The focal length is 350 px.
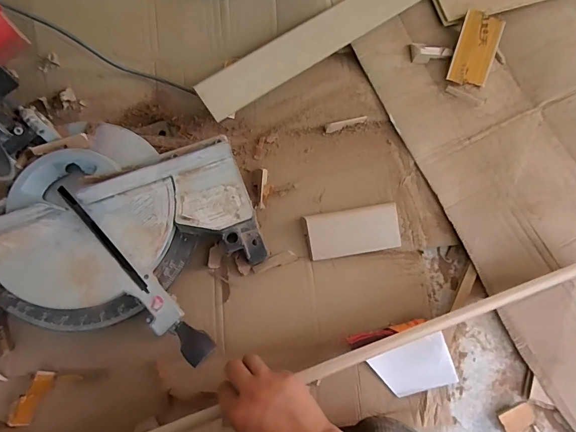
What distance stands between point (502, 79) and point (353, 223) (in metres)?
0.364

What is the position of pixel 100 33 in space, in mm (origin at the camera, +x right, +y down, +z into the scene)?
(-288, -279, 524)

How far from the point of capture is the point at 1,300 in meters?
0.437

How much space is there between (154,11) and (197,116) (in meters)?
0.174

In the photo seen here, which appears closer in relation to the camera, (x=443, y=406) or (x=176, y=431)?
(x=176, y=431)

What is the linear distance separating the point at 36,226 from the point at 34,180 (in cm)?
6.1

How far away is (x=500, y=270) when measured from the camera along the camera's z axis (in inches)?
21.36

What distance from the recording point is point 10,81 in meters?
0.428

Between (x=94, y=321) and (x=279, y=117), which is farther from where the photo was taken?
(x=279, y=117)

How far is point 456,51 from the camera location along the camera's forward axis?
1.912ft

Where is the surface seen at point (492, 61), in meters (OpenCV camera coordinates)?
(0.330, -0.251, 0.596)

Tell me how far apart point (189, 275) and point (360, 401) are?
29.9 centimetres

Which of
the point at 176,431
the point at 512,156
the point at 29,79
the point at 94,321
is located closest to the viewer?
the point at 176,431

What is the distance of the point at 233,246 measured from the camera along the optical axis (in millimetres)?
465

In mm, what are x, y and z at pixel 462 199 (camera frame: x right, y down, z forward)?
(266, -26, 560)

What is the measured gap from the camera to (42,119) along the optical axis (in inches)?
17.25

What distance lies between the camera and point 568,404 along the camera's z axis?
0.508m

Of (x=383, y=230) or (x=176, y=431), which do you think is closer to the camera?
(x=176, y=431)

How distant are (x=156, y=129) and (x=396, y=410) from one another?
1.788 feet

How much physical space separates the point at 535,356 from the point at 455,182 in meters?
0.270

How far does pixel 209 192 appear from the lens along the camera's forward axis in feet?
1.560

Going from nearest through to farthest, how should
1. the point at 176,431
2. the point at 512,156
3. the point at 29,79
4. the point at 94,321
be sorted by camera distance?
1. the point at 176,431
2. the point at 94,321
3. the point at 29,79
4. the point at 512,156

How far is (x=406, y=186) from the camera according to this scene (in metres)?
0.563
